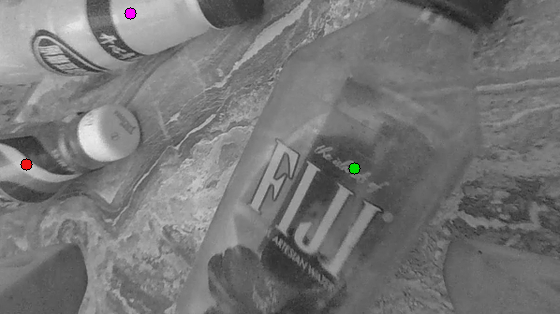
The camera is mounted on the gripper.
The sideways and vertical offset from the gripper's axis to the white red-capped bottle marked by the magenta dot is 59 mm to the left and 46 mm up.
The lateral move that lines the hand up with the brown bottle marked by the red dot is 143 mm to the left.
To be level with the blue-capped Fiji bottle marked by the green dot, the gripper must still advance 6 mm.
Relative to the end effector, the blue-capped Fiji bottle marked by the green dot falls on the right.
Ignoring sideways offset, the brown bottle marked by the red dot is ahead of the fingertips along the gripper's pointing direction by 118 mm.
